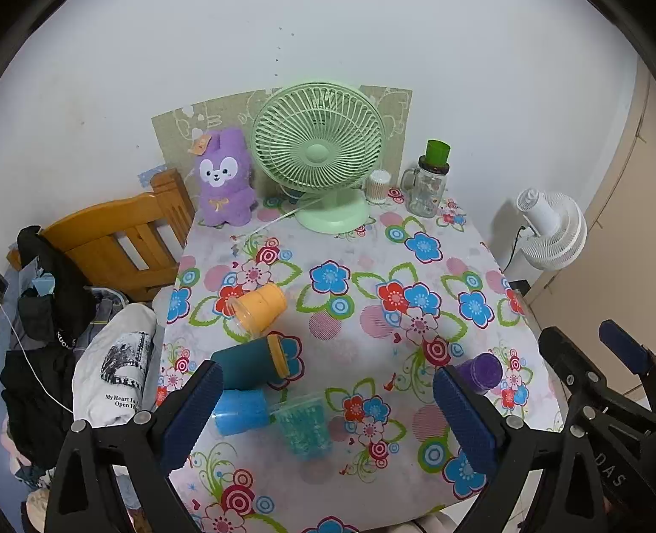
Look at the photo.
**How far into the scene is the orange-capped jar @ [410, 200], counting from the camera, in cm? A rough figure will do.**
Orange-capped jar not found.

